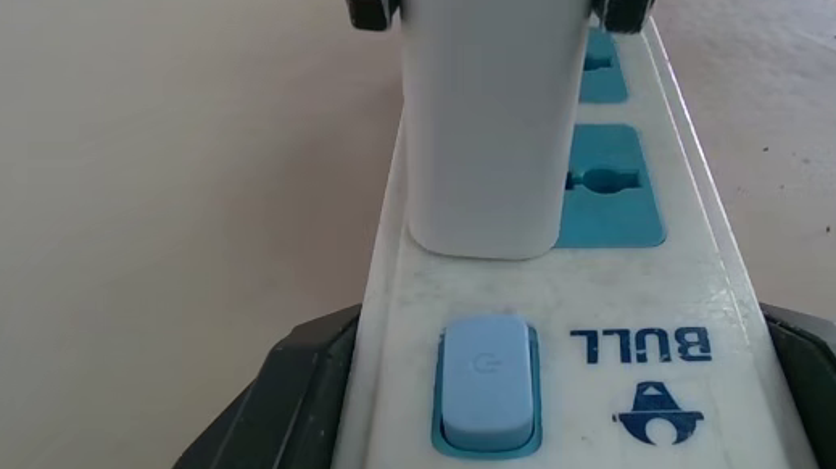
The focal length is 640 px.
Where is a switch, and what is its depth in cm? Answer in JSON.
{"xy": [485, 384], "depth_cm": 7.8}
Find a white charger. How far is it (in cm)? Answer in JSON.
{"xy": [496, 66], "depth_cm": 7.9}
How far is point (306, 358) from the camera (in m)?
0.080
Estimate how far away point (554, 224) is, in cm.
9.8
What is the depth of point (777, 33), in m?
0.210
